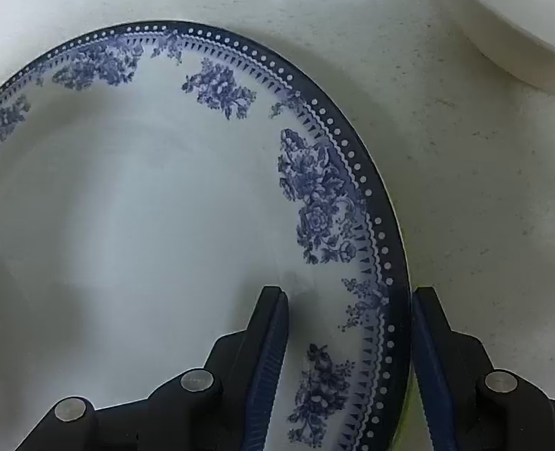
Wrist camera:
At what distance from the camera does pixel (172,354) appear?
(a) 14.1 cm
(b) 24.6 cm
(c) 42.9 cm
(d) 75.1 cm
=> a
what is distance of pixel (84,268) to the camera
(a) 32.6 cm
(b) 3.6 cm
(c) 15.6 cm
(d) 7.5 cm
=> c
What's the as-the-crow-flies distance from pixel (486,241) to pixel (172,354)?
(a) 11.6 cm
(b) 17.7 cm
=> a
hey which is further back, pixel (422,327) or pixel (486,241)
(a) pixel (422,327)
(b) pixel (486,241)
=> b
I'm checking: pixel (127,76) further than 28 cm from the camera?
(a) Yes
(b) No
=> b
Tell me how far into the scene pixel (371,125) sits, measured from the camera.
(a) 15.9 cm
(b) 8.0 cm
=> a
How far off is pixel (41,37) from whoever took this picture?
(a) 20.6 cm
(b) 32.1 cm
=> a
